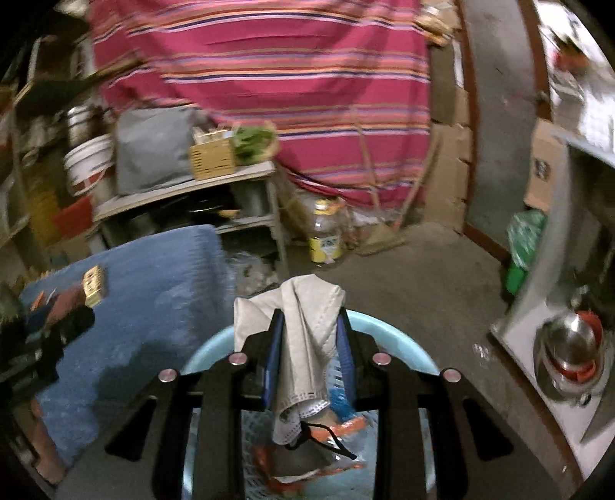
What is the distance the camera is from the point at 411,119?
1120 mm

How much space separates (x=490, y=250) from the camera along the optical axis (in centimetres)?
110.8

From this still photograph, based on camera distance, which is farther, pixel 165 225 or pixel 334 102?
pixel 334 102

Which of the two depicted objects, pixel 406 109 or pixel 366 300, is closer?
pixel 366 300

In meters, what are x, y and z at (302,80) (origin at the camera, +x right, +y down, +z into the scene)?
(-0.030, -0.827, 0.923)

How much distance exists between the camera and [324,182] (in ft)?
4.025

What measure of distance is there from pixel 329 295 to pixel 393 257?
1.149m

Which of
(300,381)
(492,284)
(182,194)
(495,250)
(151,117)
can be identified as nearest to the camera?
(300,381)

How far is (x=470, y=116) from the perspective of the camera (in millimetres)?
959

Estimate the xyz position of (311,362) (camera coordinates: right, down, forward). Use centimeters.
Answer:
(0.1, 4.9, 9.9)

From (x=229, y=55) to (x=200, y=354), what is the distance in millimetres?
1189

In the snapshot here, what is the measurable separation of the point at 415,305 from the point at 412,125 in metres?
1.001

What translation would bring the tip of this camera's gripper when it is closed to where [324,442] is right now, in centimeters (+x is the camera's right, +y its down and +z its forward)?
(2.1, 23.2, 12.7)

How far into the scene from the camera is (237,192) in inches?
34.04

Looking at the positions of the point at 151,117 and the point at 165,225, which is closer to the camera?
the point at 151,117

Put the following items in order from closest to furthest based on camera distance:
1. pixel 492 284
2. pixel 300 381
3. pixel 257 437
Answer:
1. pixel 300 381
2. pixel 257 437
3. pixel 492 284

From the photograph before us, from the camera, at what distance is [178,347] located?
228 mm

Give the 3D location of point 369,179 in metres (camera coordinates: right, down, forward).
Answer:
(0.338, -0.407, 1.249)

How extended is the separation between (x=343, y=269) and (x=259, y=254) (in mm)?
408

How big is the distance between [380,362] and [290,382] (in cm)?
4.1

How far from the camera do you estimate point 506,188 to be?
0.896 m

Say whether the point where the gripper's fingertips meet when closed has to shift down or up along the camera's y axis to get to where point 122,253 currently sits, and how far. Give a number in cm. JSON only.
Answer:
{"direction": "up", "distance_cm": 3.5}

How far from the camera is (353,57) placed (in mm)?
890

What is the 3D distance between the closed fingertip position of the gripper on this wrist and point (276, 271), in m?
0.966

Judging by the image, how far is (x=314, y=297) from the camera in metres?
0.130

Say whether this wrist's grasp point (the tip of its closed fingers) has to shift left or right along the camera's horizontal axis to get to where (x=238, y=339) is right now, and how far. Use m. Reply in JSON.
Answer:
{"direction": "left", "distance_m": 0.039}

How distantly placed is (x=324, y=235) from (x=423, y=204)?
0.790 meters
